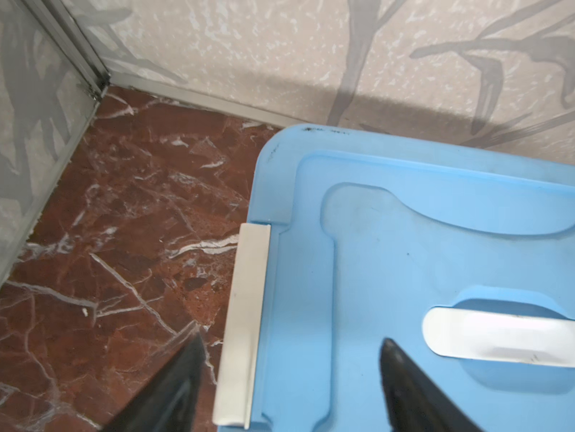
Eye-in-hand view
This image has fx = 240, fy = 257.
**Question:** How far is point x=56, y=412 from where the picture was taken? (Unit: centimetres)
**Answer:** Somewhere near 25.3 centimetres.

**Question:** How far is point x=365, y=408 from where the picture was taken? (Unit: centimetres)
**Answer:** Somewhere near 12.4 centimetres.

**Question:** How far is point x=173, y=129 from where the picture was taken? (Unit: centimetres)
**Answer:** Somewhere near 35.9 centimetres.

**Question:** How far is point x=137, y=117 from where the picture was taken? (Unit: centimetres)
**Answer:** Somewhere near 35.9 centimetres.

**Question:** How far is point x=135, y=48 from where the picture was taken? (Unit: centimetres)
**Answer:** Somewhere near 35.3 centimetres.

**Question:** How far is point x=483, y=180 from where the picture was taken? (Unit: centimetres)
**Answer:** Somewhere near 17.3 centimetres.

